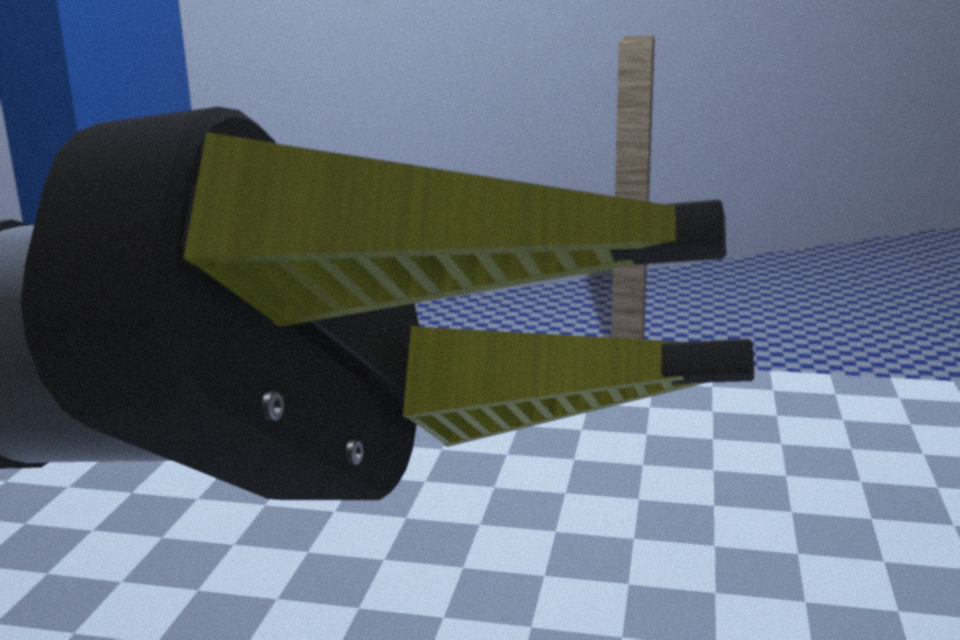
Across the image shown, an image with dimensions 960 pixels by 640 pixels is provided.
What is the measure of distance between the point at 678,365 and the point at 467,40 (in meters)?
2.85

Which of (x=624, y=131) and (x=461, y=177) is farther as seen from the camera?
(x=624, y=131)

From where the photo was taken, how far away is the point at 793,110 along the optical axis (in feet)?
11.17

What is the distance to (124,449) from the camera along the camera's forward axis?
0.649 ft

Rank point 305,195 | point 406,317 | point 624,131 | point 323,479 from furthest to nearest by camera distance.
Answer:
point 624,131, point 406,317, point 323,479, point 305,195

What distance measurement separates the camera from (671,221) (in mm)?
148

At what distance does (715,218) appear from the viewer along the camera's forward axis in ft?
0.48

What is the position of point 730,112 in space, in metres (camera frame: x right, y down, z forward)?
(0.819, -0.678, 3.321)

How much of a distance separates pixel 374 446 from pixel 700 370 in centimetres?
7.0

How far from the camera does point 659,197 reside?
3.33 metres

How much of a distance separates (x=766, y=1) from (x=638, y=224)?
11.058 feet

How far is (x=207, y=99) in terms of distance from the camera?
2730 mm

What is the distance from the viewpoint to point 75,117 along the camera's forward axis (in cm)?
152.6

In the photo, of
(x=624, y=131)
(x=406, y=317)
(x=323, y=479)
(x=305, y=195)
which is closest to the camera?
(x=305, y=195)

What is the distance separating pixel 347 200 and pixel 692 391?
40.9 cm

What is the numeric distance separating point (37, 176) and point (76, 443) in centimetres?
152.2

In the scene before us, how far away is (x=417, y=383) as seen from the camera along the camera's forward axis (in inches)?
8.65

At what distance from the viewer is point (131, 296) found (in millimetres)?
151

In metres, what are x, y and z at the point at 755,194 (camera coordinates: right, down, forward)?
(0.938, -0.427, 3.457)

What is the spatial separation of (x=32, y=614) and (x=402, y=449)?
0.680 feet

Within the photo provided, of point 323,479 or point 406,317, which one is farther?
point 406,317

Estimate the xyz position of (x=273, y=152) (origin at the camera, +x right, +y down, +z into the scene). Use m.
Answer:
(-0.031, -0.025, 0.151)
